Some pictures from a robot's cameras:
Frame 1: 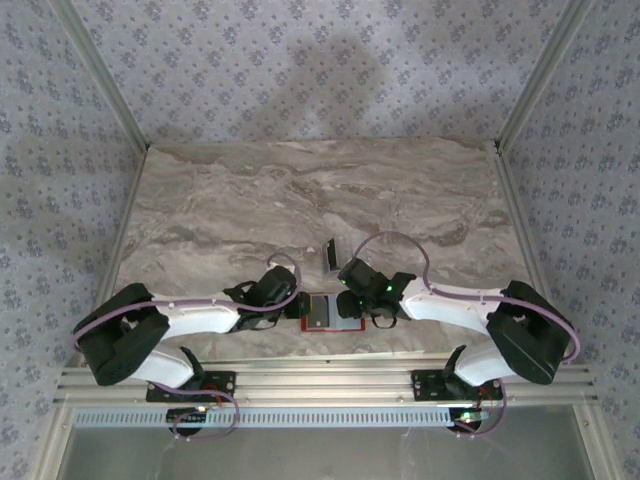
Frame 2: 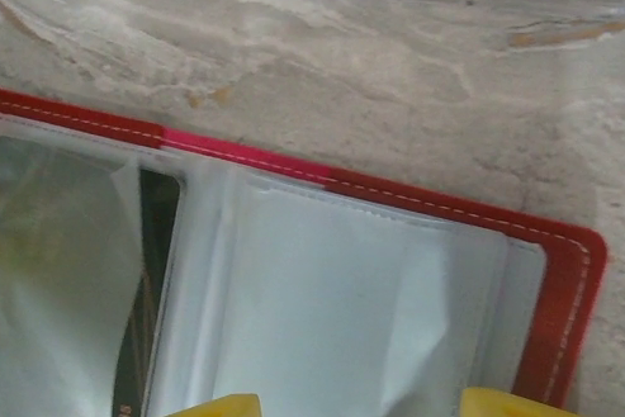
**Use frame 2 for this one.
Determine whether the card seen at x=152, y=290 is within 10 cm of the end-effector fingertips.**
yes

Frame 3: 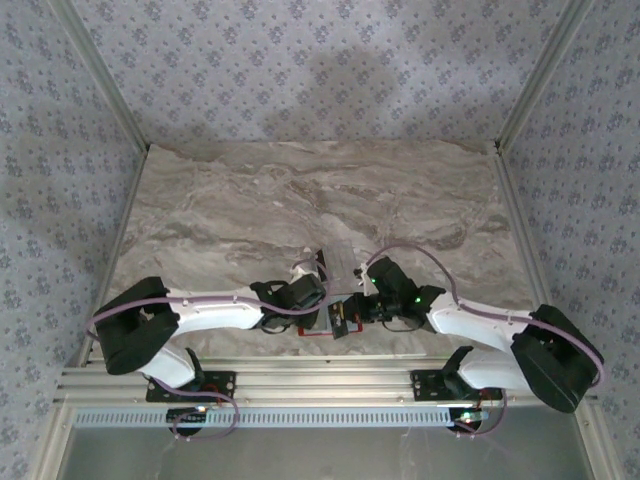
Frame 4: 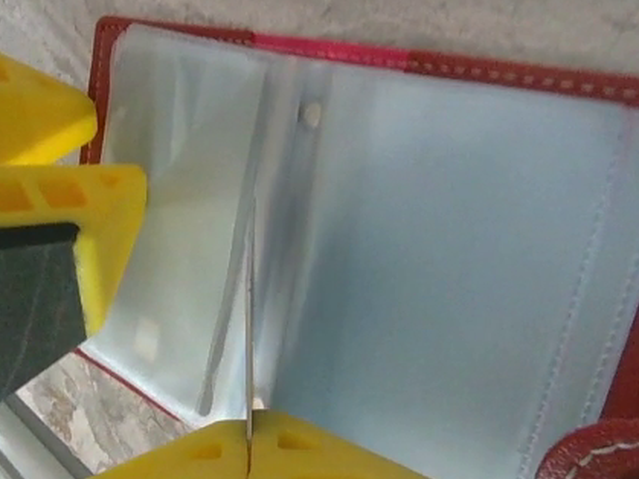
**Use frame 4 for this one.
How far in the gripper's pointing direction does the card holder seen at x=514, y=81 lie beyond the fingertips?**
3.7 cm.

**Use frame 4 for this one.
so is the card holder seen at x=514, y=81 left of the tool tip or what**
no

